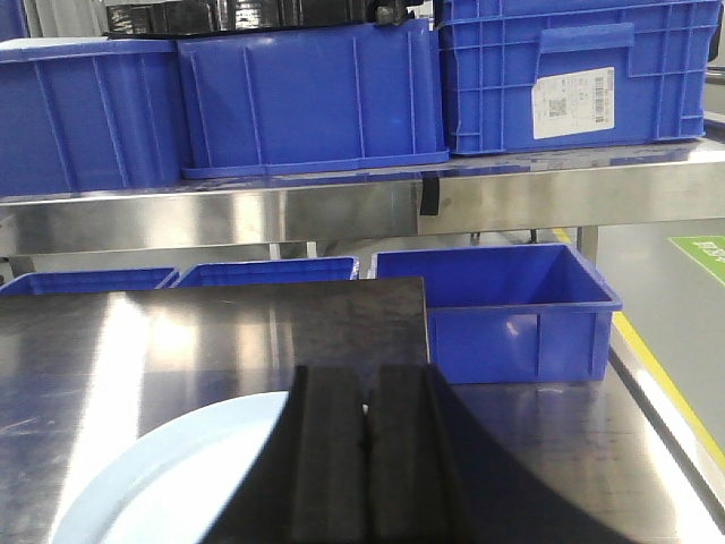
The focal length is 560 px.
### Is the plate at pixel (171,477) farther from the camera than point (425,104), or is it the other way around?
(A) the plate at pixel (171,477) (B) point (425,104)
B

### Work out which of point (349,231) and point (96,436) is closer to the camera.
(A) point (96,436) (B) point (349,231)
A

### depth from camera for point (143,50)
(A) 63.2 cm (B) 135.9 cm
A

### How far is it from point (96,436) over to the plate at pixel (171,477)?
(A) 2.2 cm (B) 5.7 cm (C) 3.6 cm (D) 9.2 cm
D

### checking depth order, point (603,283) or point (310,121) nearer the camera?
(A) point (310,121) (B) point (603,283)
A

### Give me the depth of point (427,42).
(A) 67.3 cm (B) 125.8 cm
A

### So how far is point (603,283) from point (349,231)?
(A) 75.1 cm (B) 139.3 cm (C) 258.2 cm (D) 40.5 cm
A

